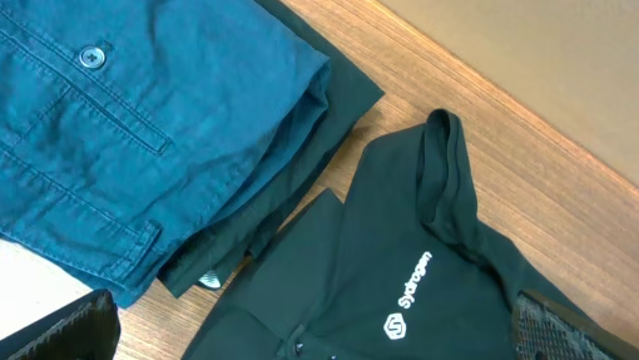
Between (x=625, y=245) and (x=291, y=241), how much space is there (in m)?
0.436

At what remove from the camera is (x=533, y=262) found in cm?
46.6

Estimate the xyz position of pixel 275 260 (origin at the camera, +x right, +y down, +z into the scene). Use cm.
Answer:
(-3.9, 7.0, 36.2)

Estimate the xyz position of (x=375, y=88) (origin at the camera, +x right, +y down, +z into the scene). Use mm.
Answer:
(56, -92, 404)

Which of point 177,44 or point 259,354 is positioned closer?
point 177,44

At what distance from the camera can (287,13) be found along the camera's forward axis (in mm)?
372

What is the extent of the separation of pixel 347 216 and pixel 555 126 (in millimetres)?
320

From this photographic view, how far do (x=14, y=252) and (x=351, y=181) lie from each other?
0.295 m

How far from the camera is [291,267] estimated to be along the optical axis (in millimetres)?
365

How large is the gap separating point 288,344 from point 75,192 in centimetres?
20.9

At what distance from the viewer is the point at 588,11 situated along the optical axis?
0.369 metres

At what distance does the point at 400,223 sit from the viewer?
1.381ft

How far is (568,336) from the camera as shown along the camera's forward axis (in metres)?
0.075

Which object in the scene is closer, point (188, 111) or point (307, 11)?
point (188, 111)

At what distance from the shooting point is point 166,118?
27.7 centimetres

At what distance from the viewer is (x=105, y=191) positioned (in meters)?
0.262

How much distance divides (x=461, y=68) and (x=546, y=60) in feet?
0.311

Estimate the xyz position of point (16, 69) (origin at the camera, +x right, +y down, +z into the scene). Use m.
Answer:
(-0.187, -0.068, 0.245)

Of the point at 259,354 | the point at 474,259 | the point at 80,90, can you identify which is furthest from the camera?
the point at 474,259

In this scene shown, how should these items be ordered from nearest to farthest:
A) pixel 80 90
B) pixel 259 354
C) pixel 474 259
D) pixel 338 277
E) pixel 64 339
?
pixel 64 339 → pixel 80 90 → pixel 259 354 → pixel 338 277 → pixel 474 259

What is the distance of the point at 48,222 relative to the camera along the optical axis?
247mm

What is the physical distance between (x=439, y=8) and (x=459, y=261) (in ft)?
0.919
